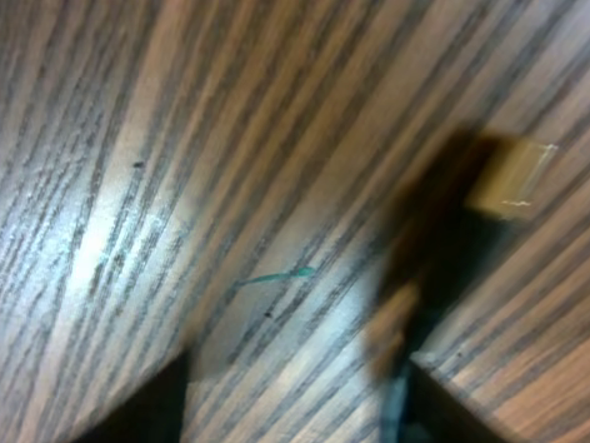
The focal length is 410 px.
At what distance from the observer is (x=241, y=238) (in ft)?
0.251

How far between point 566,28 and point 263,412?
3.96 inches

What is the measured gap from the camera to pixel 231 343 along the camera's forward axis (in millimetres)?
91

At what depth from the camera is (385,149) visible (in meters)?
0.067

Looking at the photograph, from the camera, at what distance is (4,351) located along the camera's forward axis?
94 millimetres

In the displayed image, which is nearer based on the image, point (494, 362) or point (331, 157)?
point (331, 157)

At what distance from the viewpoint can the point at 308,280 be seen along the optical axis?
3.20 inches

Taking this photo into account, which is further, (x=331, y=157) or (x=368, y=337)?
(x=368, y=337)

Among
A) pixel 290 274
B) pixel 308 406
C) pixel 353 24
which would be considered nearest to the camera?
pixel 353 24

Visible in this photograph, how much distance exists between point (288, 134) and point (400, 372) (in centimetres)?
5.4

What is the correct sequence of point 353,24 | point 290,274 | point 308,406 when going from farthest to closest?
point 308,406
point 290,274
point 353,24

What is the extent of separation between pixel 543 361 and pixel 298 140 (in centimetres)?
7.6

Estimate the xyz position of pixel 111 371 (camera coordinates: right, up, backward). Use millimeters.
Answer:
(-44, -36, -96)

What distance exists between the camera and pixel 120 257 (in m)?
0.079

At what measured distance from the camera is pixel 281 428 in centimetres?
10.7

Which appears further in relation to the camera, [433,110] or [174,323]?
[174,323]

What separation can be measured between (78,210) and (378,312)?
62 millimetres

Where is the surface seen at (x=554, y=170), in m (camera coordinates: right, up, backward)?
(0.044, 0.009, -0.068)

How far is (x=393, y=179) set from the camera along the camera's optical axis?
70mm

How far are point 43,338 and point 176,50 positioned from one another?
72 millimetres

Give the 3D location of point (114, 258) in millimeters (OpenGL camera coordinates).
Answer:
(-36, -7, -80)

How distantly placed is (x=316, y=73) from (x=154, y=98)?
0.026m

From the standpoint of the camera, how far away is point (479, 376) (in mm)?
95
